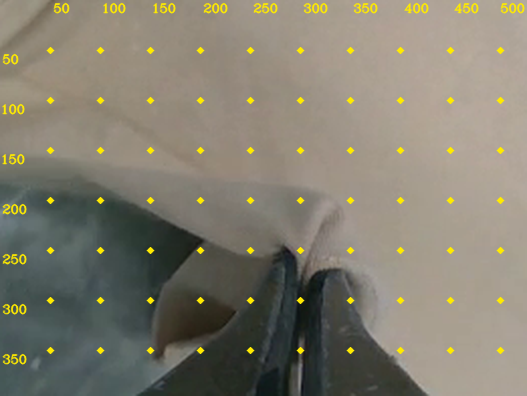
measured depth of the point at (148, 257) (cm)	28.1
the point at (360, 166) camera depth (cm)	31.5
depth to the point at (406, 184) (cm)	32.8
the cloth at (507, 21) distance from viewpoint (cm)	33.8
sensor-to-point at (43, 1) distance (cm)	24.6
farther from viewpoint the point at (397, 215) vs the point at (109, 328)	point at (397, 215)
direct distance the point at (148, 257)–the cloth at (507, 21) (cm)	18.6
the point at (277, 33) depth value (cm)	28.8
